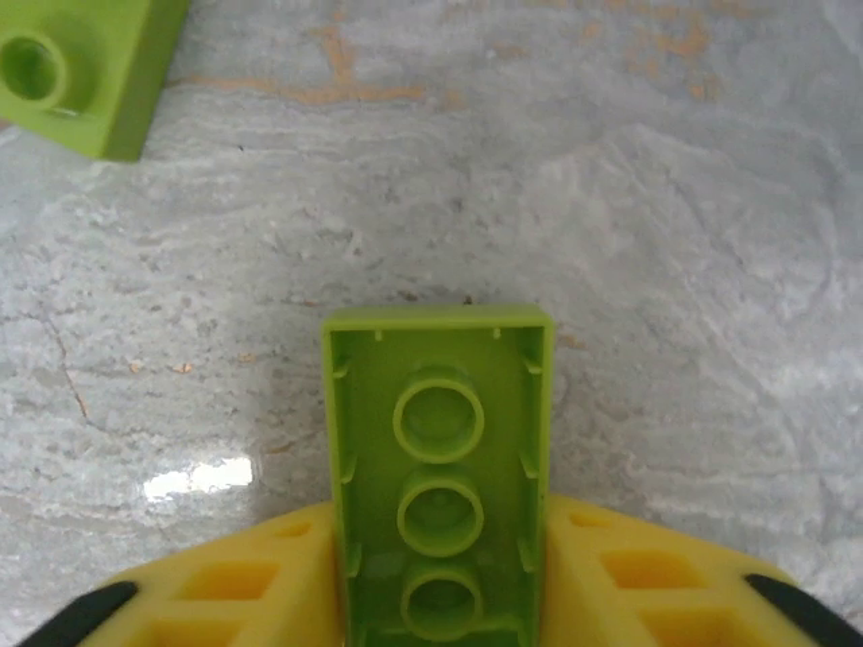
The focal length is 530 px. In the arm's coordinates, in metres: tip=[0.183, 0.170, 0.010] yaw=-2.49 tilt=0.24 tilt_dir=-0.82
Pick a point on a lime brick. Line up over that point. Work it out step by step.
Lime brick: pixel (438, 472)
Spot straight below the gripper: (439, 523)
Gap right in the picture: about 0.000 m
Gap up in the picture: about 0.014 m
Picture right, in the arm's axes = (cos(yaw), sin(yaw)) = (cos(-2.49), sin(-2.49)) = (-0.795, -0.606)
Picture up, in the arm's axes = (-sin(yaw), cos(yaw)) = (0.606, -0.795)
Move = gap right * picture right + gap up * picture up = 0.000 * (-0.795, -0.606) + 0.014 * (0.606, -0.795) = (0.008, -0.011) m
Target = tip + move = (0.183, 0.170) + (0.008, -0.011) = (0.191, 0.159) m
Length of the move = sqrt(0.008^2 + (-0.011)^2) = 0.014 m
Already lined up (within 0.02 m)? 0.014 < 0.02, so yes
